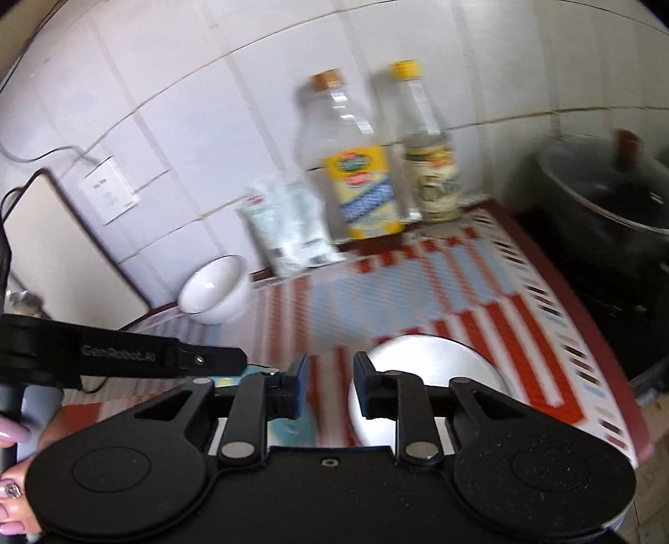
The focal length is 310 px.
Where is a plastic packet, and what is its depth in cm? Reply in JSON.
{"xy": [282, 208], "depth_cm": 42.4}
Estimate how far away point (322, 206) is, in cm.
43.2
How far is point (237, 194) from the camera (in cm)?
42.5
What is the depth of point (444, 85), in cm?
32.7
